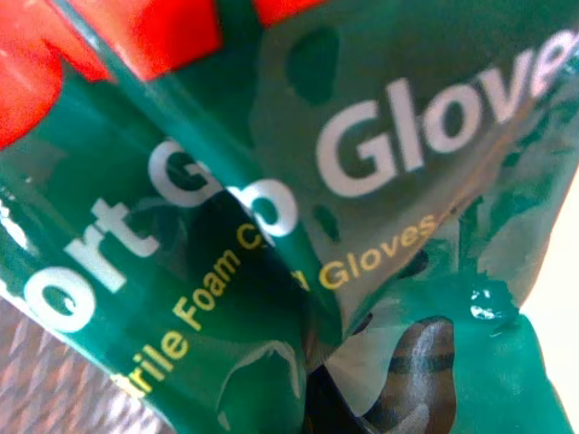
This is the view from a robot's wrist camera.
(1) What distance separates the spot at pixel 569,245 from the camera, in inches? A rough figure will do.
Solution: 9in
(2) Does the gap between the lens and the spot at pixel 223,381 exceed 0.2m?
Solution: No
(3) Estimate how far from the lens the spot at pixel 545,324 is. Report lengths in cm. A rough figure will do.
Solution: 23cm
